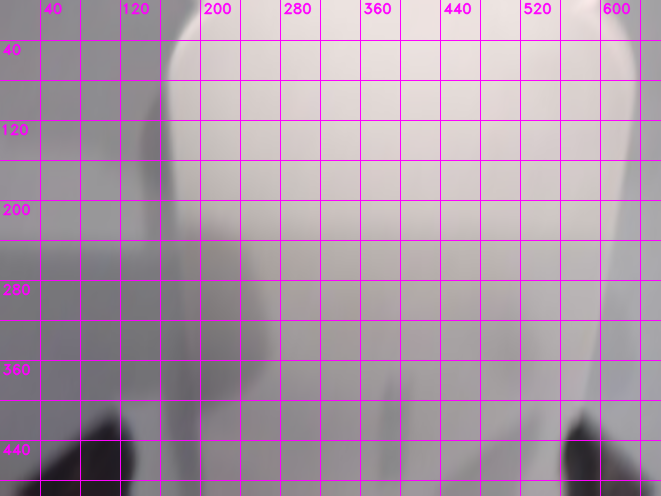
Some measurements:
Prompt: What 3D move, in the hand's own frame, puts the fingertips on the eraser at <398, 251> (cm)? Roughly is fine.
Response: 1 centimeter to the right / 2 centimeters up / 2 centimeters forward

